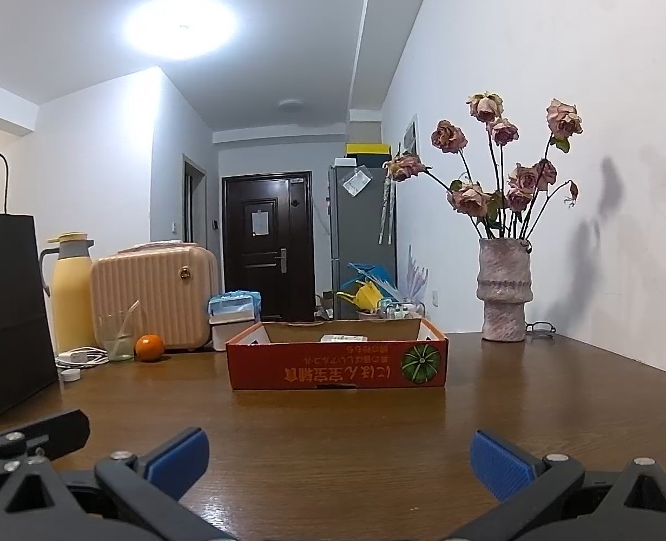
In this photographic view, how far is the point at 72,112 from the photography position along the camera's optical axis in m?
2.926

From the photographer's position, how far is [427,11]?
2.031 m

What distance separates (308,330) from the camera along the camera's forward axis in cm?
79.3

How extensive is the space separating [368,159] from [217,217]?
2365 millimetres

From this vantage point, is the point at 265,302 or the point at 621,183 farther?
the point at 265,302

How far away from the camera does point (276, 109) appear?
14.343 ft

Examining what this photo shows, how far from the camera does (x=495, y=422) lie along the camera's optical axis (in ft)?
1.374

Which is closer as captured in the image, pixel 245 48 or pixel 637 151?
pixel 637 151

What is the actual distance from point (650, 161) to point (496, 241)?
0.403m

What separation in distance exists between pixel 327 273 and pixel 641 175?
4691 millimetres

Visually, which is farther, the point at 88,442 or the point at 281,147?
the point at 281,147

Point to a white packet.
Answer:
[344, 337]

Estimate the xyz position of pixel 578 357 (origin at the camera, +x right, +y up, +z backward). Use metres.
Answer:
(0.492, -0.157, -0.683)

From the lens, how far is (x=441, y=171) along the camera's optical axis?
6.868 ft

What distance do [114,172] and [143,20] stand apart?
128.2 centimetres

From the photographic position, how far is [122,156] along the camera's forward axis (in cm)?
294.1

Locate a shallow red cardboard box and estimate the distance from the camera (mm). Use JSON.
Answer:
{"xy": [337, 366], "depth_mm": 565}

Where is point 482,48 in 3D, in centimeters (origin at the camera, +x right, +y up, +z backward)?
(56.9, 90.0, -133.9)

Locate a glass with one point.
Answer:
(116, 337)

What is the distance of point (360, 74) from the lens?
129.08 inches
